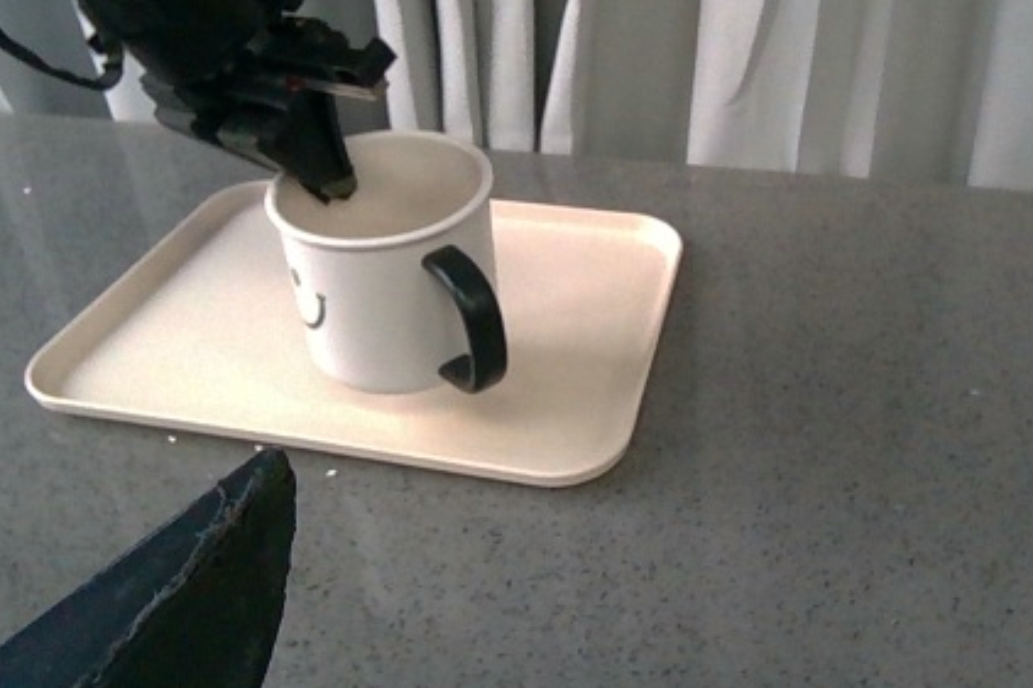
the mug seen at (387, 263) physical width (cm): 9
the mug seen at (387, 263) distance from lens (cm): 39
